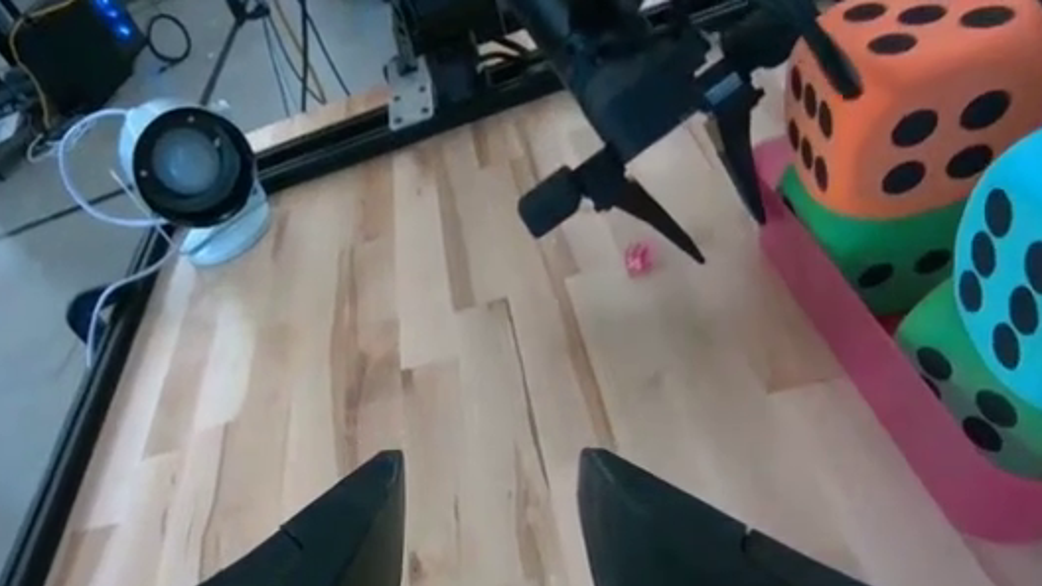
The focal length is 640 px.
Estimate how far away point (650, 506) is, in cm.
8.2
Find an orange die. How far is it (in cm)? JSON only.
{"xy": [956, 58], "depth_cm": 25.2}
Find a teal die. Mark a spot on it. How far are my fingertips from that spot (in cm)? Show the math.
Where the fingertips would meet: pixel (496, 472), depth ≈ 11.0 cm
Teal die: pixel (1009, 293), depth ≈ 22.0 cm
Ahead = object depth - fingertip depth = 22.0 - 11.0 = 11.0 cm
Right of the fingertips ≈ 18.9 cm
Down from the fingertips ≈ -4.3 cm
Total distance = √(ahead² + right² + down²) = √(11.0² + 18.9² + (-4.3)²) = 22.3 cm
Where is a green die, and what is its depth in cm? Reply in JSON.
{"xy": [891, 255], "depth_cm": 32.8}
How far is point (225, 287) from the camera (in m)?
0.622
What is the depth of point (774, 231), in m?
0.392
